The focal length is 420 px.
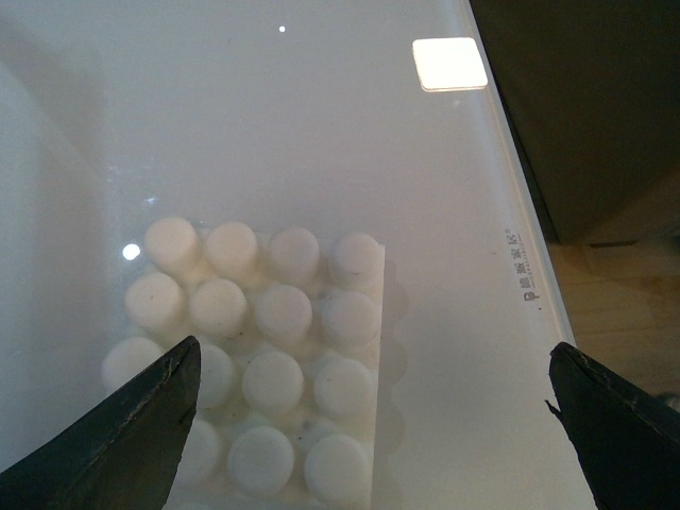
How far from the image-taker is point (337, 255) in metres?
0.215

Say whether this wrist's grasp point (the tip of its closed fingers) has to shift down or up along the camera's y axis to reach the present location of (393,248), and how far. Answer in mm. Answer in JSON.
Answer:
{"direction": "up", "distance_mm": 30}

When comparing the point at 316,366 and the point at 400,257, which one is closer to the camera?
the point at 316,366

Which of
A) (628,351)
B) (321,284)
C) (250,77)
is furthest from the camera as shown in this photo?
(628,351)

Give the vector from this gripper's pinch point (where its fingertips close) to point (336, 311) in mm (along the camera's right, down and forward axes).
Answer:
(-10, 3, 106)

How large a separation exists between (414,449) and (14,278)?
236 millimetres

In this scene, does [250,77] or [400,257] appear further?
[250,77]

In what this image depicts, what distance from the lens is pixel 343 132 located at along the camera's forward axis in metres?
0.286

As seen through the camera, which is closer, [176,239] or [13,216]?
[176,239]

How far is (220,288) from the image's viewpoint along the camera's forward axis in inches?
8.46

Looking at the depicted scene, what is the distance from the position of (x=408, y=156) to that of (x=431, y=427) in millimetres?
167

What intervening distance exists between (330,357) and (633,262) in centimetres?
116.7

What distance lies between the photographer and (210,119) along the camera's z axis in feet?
0.949

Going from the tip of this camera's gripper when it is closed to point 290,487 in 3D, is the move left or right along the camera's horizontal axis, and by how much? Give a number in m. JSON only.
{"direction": "left", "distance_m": 0.030}

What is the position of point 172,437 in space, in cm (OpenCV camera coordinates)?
(-3.4, 3.6, 8.6)

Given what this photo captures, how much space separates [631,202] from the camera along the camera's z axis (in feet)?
2.676

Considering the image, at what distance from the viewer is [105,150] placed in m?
0.276

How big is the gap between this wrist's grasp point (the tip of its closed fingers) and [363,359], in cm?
11.3

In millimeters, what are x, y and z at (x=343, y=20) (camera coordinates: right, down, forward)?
(3, -192, 336)

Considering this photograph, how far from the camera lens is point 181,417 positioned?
0.290ft

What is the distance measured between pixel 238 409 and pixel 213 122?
19.1 centimetres

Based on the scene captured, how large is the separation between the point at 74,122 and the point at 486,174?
278 mm

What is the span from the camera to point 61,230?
0.819ft

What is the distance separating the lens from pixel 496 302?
0.237 metres

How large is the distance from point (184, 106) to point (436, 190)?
0.182 m

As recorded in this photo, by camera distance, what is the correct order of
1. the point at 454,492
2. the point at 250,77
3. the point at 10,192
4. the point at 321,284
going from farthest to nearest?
1. the point at 250,77
2. the point at 10,192
3. the point at 321,284
4. the point at 454,492

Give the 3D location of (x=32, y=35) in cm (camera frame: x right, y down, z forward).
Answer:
(-23.4, -17.1, 31.9)
